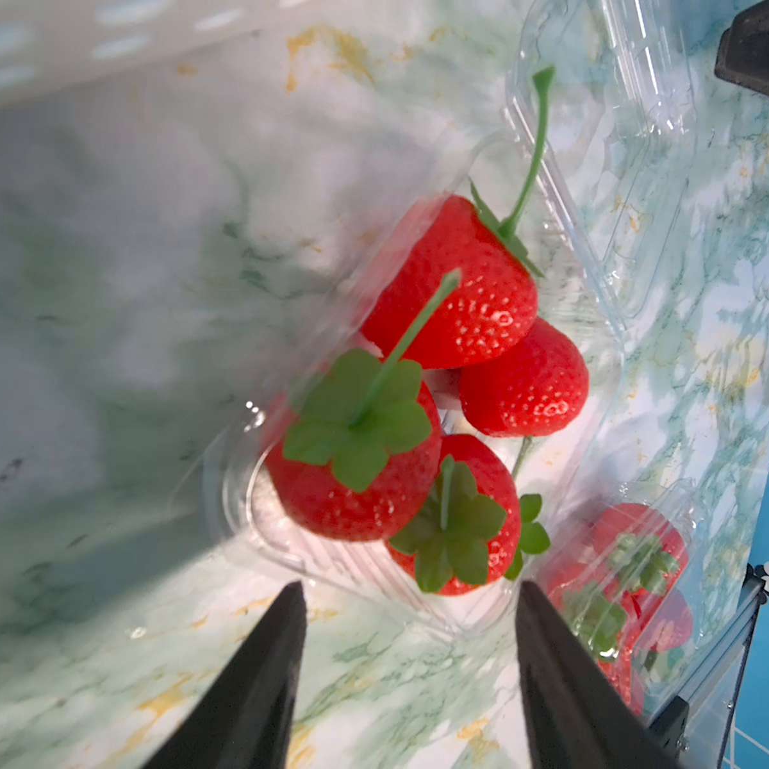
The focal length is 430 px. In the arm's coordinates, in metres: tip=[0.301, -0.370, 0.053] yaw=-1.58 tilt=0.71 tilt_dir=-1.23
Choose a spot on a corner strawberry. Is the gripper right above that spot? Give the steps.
Corner strawberry: pixel (466, 551)
Where the gripper would land: (319, 525)
Error right in the picture ~ 0.025 m
Error up in the picture ~ -0.001 m
Picture right, in the arm's axes = (cos(yaw), sin(yaw)) = (cos(-1.58), sin(-1.58)) = (-0.009, -1.000)
Picture up, in the arm's axes = (-sin(yaw), cos(yaw)) = (1.000, -0.009)
Move = error right * picture right + error up * picture up = 0.025 * (-0.009, -1.000) + (-0.001) * (1.000, -0.009) = (-0.001, -0.025) m
New position = tip + move = (0.301, -0.370) + (-0.001, -0.025) = (0.300, -0.395) m
Distance to move = sqrt((-0.001)**2 + (-0.025)**2) = 0.025 m
Lined up (within 0.02 m)? 0.025 >= 0.02, so no
